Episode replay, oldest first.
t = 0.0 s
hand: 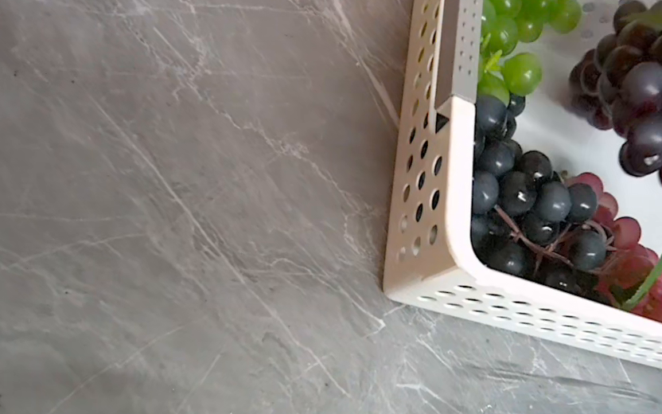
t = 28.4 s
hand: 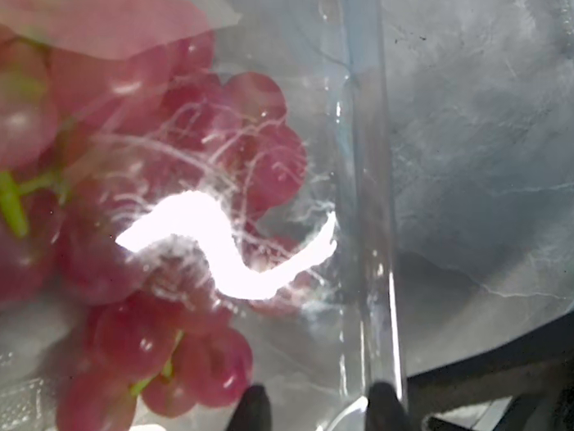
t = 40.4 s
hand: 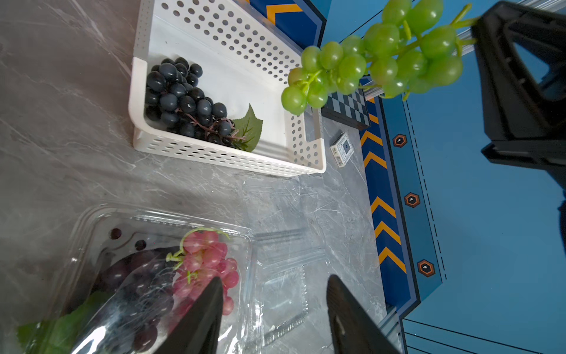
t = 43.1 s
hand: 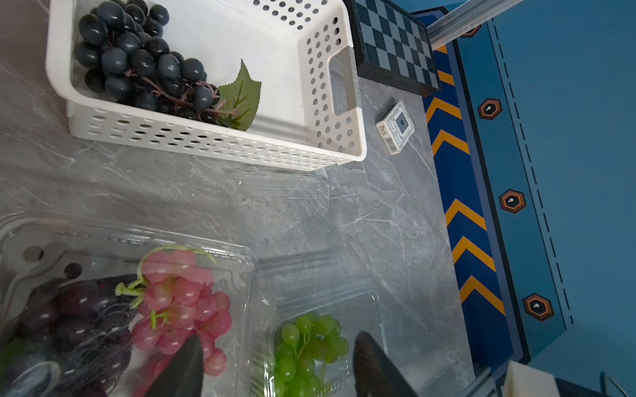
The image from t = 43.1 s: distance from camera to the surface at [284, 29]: 15.5 inches.
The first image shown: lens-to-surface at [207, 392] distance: 8.6 inches.
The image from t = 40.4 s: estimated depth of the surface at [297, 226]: 15.6 inches.
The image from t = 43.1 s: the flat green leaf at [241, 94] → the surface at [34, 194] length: 7.3 inches.
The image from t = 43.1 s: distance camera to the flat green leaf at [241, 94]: 11.0 inches.
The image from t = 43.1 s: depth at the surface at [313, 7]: 14.7 inches.
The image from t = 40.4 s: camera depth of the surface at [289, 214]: 15.3 inches.
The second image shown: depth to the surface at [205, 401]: 6.0 inches.
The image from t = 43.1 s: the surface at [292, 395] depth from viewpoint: 11.0 inches.
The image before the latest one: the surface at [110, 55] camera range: 9.2 inches.
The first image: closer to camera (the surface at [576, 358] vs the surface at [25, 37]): The surface at [25, 37].
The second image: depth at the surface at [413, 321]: 8.9 inches.
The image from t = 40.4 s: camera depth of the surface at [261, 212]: 13.5 inches.
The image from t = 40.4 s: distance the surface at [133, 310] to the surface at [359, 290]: 20.3 inches.
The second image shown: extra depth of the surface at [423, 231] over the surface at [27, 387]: 2.9 inches.
